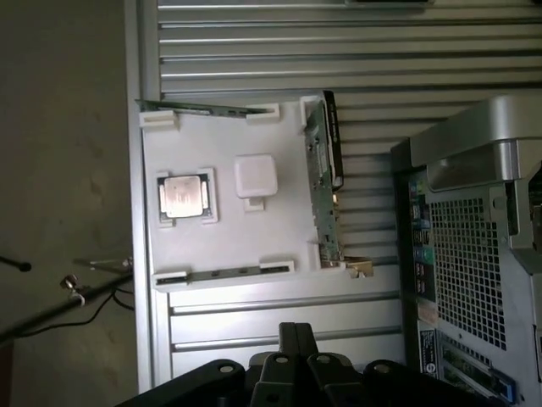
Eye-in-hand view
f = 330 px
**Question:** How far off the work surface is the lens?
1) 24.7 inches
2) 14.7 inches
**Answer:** 2

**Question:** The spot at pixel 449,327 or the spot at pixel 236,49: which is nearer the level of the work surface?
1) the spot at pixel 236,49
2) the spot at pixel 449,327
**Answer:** 1

